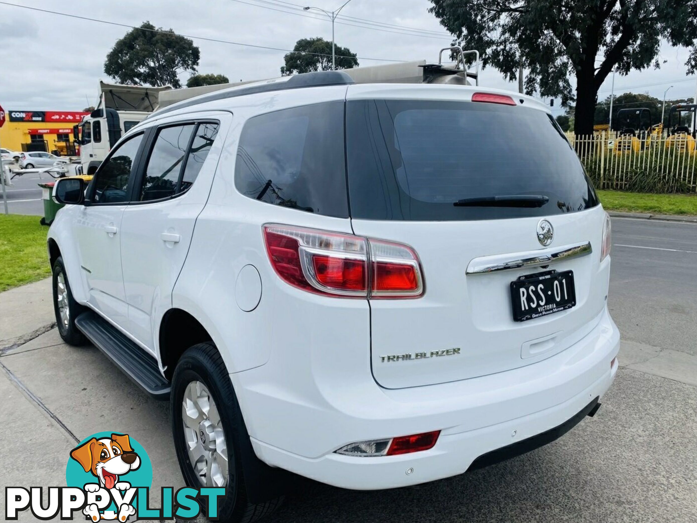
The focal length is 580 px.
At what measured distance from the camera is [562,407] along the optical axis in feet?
7.62

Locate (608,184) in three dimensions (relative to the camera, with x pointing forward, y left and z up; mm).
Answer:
(18560, -8335, 2451)

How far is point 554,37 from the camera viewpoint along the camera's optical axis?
19.4 m

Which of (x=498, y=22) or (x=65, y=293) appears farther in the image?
(x=498, y=22)

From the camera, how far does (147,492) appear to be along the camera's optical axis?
2854mm

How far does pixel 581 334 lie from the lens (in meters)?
2.60

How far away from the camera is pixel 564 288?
2429 mm

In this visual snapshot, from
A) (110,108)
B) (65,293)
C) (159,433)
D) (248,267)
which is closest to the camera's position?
(248,267)

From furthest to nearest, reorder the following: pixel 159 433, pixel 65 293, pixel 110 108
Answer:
pixel 110 108 > pixel 65 293 > pixel 159 433

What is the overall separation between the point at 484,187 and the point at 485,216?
143mm

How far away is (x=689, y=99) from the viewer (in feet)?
202

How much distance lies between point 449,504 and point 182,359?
1.41 metres

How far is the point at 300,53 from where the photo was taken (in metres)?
52.7

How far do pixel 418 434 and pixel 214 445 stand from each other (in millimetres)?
983

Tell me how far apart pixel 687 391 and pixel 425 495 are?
7.22 ft

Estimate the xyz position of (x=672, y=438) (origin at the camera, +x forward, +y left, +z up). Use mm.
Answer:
(3274, -1826, -998)

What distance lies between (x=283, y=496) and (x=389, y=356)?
840 millimetres

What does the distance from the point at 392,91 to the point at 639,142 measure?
59.4ft

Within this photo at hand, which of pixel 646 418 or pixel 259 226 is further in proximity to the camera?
pixel 646 418

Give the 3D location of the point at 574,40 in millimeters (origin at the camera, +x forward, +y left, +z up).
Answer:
(18407, -7169, 7034)

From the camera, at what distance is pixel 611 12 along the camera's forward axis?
19526 mm

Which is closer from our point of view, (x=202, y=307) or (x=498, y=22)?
(x=202, y=307)

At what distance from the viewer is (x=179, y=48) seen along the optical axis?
58.5 m
